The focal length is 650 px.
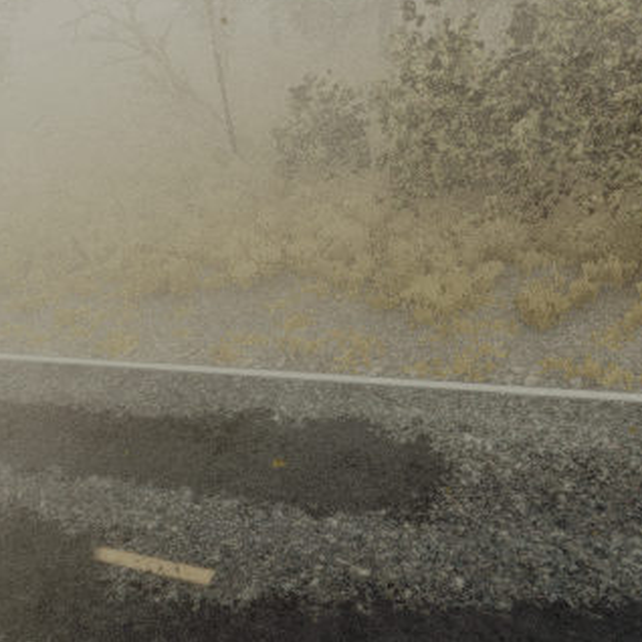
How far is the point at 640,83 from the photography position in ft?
33.6

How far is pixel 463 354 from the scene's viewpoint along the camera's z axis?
9079mm

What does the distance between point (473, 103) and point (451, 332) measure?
143 inches

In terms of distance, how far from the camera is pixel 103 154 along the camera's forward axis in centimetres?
2075

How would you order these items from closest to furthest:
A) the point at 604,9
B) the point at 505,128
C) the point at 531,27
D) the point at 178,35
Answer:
the point at 604,9, the point at 505,128, the point at 531,27, the point at 178,35

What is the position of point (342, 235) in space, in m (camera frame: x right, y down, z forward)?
(0.29, -1.50, 12.43)

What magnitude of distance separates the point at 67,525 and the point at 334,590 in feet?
10.9

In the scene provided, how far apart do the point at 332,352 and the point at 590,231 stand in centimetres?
472

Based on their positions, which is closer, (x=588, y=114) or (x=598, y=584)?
(x=598, y=584)

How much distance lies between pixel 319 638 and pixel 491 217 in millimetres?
8442

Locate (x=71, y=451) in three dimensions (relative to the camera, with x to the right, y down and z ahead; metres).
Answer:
(-3.44, 1.79, 8.31)

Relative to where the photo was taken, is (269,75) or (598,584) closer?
(598,584)

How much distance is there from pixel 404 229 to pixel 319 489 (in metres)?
6.77

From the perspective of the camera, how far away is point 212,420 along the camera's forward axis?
28.2 feet

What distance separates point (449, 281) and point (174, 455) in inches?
205

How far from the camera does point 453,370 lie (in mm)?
9249

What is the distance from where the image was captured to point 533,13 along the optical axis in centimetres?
1345

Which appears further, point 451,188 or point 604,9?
point 451,188

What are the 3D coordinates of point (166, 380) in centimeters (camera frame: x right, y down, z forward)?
(-240, 93, 962)

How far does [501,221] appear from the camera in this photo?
12.1 metres

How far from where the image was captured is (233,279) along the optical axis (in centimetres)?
1237

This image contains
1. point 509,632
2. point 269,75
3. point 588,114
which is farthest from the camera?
point 269,75

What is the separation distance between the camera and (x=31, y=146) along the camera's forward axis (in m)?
22.9
